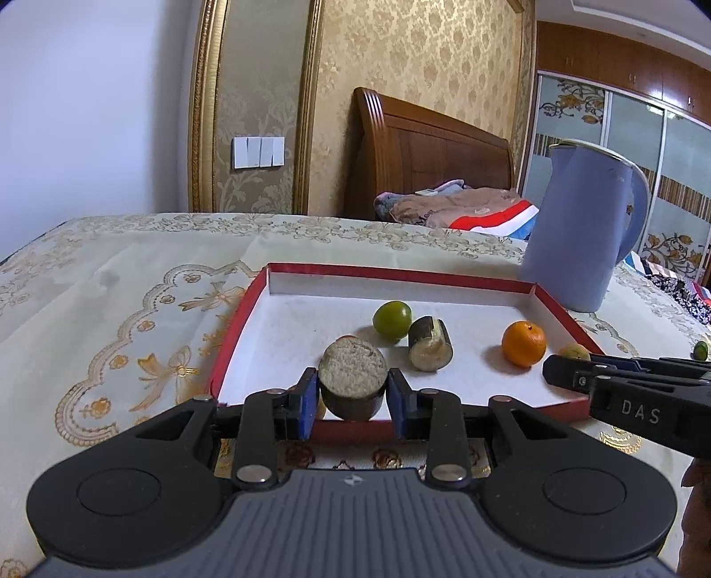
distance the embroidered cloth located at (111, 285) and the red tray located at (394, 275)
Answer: 334mm or so.
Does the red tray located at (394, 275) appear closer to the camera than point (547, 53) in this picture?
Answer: yes
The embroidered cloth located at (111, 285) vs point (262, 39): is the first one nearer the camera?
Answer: yes
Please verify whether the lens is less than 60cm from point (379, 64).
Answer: no
